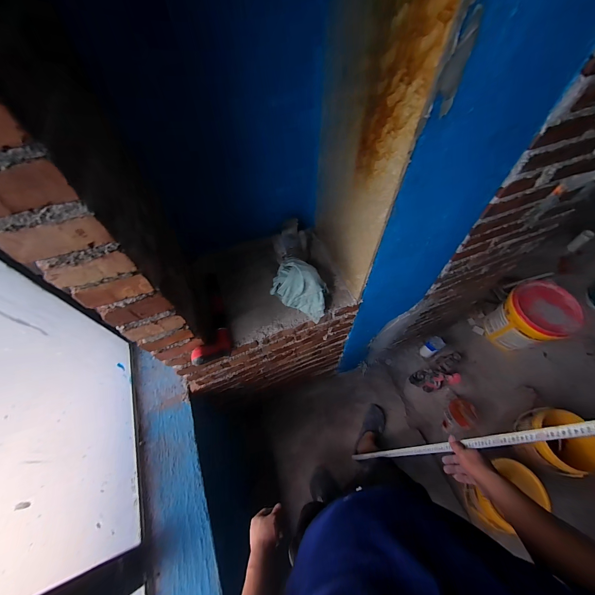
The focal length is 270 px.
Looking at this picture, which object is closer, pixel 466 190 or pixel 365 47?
pixel 365 47

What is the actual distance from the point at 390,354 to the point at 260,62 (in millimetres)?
1442

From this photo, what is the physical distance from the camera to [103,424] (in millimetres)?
666

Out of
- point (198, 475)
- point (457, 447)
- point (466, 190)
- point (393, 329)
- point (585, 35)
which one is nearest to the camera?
point (585, 35)

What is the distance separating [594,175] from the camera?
0.680m

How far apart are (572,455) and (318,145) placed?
1743 mm

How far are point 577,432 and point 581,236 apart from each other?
2.151 meters

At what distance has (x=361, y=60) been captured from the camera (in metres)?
0.434

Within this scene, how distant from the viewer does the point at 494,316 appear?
1.605 m

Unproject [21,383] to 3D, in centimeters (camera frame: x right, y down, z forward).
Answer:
(-49.1, 15.3, 49.5)

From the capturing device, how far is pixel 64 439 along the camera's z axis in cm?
54.8

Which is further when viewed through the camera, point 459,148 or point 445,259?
point 445,259

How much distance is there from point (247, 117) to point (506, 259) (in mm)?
1031

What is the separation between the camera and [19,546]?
1.369 feet

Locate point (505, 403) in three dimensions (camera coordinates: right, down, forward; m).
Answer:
(1.186, 0.600, 1.510)

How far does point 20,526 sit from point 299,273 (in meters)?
0.629

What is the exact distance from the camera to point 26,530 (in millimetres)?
432

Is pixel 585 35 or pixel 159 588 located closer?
pixel 585 35

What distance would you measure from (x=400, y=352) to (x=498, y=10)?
1.493 meters

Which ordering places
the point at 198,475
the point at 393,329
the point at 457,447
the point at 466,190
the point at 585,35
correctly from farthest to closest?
1. the point at 393,329
2. the point at 198,475
3. the point at 457,447
4. the point at 466,190
5. the point at 585,35

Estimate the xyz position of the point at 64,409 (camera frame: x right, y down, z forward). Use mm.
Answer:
(-479, 230, 572)

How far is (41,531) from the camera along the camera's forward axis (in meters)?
0.455

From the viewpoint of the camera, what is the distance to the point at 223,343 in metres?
0.695
